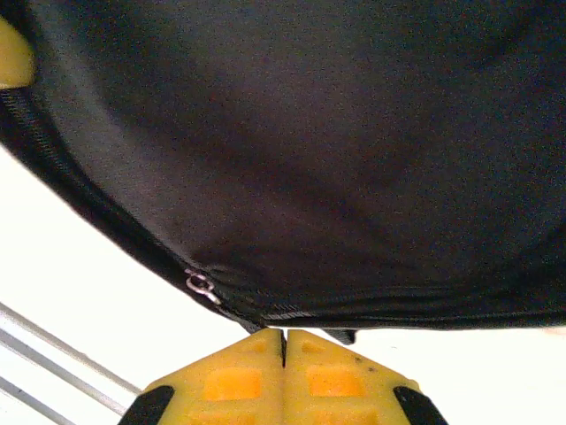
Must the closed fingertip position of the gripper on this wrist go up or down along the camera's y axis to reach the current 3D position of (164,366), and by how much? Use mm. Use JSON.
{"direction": "down", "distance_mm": 61}

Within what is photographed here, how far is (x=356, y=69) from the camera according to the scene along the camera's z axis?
133 mm

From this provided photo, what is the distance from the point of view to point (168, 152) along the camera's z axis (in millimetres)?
145

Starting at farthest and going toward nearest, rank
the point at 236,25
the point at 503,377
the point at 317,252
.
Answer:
the point at 503,377
the point at 317,252
the point at 236,25

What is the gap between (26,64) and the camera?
5.05 inches

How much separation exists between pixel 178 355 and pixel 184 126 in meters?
0.151

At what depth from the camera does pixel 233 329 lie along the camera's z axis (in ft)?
0.711

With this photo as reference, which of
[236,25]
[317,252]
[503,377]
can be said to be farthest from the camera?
[503,377]

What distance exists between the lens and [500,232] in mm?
142

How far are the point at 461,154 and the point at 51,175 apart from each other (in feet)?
0.553

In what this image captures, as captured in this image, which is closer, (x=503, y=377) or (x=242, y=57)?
(x=242, y=57)

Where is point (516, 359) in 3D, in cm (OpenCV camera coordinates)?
(13.5, 8.3, 19.9)

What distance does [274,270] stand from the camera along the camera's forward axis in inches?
6.12

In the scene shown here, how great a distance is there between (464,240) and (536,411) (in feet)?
0.444

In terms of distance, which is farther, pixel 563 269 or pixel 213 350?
pixel 213 350

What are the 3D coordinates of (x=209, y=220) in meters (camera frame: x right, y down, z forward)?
(-0.032, 0.002, 0.152)

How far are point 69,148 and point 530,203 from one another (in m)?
0.190

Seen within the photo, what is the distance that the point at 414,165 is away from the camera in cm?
13.9

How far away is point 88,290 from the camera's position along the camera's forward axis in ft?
0.743

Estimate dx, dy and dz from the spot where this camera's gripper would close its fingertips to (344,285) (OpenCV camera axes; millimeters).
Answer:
(27, -5, 61)

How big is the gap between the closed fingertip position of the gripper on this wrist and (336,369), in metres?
0.025

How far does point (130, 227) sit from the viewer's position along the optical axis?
0.518 ft

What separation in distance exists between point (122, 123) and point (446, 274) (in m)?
0.150

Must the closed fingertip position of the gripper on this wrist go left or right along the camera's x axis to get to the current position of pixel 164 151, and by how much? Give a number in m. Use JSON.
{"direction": "left", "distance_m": 0.050}

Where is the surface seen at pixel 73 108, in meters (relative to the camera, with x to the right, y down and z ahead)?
(-0.084, -0.043, 0.139)

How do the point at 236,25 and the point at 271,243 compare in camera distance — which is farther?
the point at 271,243
